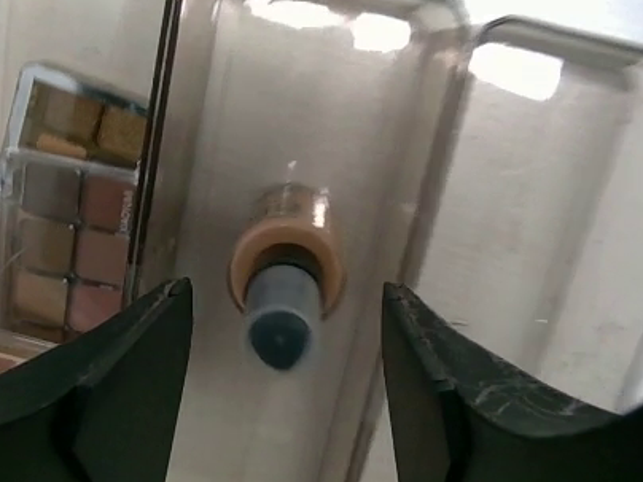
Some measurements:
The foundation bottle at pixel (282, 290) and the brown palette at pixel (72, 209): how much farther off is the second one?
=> The brown palette at pixel (72, 209) sits deeper in the scene than the foundation bottle at pixel (282, 290), by 61 mm.
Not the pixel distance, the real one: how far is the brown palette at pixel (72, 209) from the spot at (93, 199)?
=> The brown palette at pixel (72, 209) and the spot at (93, 199) sit about 9 mm from each other.
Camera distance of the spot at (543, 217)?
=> Seen from the camera, the spot at (543, 217) lies at a depth of 242 mm.
